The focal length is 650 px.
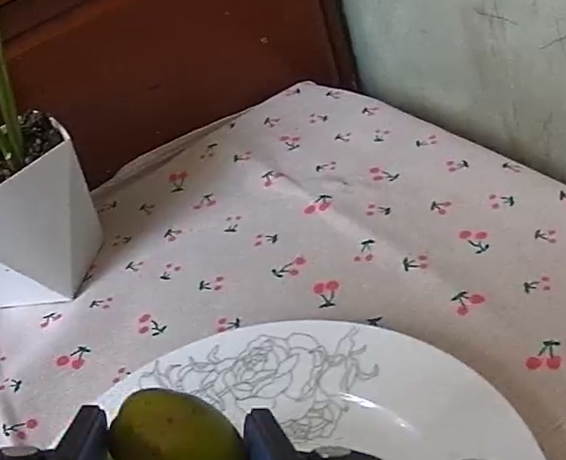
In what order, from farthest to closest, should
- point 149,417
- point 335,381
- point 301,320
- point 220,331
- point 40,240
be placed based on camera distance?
point 40,240, point 220,331, point 301,320, point 335,381, point 149,417

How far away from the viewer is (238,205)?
0.380m

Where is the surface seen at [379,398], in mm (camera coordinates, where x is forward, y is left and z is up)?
(240, -38, -62)

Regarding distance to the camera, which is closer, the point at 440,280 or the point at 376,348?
the point at 376,348

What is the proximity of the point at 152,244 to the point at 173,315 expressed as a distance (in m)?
0.067

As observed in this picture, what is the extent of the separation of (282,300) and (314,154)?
122 mm

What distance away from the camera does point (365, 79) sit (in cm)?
50.9

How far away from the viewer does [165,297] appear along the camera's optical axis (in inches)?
13.09

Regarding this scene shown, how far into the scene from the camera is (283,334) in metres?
0.270

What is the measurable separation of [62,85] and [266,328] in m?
0.217

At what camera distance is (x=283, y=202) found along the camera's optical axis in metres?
0.369

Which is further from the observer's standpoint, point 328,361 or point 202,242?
point 202,242

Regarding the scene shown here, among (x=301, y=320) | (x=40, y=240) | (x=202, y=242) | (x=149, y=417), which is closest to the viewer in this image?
(x=149, y=417)

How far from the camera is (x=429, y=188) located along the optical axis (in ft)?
1.128

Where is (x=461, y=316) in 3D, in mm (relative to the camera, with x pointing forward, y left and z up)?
(271, -77, -36)

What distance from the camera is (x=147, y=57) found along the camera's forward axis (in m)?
0.411

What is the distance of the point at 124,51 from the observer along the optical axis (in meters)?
0.399

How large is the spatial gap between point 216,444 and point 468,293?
0.175 m

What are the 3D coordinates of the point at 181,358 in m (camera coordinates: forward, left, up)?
(0.272, 0.042, -0.054)

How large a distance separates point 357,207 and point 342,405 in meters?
0.128

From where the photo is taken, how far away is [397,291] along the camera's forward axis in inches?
11.53

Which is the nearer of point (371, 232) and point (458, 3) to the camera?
point (371, 232)

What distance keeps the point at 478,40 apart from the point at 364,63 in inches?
5.38
